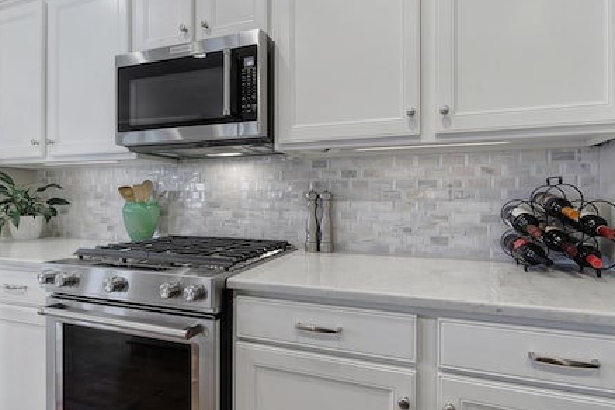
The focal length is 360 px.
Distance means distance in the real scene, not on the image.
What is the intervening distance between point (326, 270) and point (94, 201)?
1.80 meters

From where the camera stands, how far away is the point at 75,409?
1.46m

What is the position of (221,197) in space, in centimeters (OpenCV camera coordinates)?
(-48, -4, 205)

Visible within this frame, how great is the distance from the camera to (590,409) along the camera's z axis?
865 mm

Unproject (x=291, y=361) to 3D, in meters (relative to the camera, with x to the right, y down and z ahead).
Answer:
(-0.05, 0.50, 1.16)

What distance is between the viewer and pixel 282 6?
1.51m

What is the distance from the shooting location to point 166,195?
2182 mm

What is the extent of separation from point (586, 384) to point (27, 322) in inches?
81.5

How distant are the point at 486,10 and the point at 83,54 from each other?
6.43 ft

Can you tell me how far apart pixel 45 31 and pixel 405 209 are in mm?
2194

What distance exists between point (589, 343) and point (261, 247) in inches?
46.0

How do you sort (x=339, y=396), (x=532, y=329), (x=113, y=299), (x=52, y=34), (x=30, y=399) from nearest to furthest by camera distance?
(x=532, y=329)
(x=339, y=396)
(x=113, y=299)
(x=30, y=399)
(x=52, y=34)

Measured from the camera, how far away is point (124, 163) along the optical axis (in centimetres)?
220

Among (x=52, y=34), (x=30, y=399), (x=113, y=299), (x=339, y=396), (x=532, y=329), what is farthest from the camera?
(x=52, y=34)

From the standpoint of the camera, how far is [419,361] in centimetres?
103

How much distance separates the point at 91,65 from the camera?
76.7 inches

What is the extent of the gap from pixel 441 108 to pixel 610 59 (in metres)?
0.50

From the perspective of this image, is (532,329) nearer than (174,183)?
Yes

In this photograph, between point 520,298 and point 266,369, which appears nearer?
point 520,298

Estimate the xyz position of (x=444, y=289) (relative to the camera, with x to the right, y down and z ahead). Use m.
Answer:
(0.41, 0.25, 1.07)

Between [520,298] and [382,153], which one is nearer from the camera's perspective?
[520,298]

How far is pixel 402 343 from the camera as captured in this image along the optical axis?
1.04 metres

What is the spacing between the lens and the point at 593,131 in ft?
3.64
